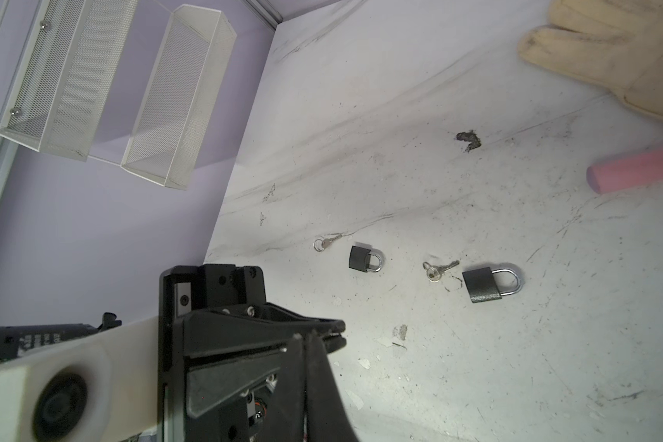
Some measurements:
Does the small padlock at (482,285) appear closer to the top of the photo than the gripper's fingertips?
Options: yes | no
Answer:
yes
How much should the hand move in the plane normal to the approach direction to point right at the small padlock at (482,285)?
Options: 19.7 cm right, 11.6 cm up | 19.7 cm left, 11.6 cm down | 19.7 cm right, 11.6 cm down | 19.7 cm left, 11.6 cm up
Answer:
19.7 cm right, 11.6 cm down
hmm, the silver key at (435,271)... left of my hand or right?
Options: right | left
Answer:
right
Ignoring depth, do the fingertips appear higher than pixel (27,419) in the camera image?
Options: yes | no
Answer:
yes
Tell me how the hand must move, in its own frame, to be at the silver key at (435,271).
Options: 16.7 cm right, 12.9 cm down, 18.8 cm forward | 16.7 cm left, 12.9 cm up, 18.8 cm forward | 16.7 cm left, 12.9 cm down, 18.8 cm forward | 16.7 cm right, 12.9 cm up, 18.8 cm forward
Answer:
16.7 cm right, 12.9 cm down, 18.8 cm forward
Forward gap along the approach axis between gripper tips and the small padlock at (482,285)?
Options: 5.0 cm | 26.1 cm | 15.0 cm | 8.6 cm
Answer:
15.0 cm
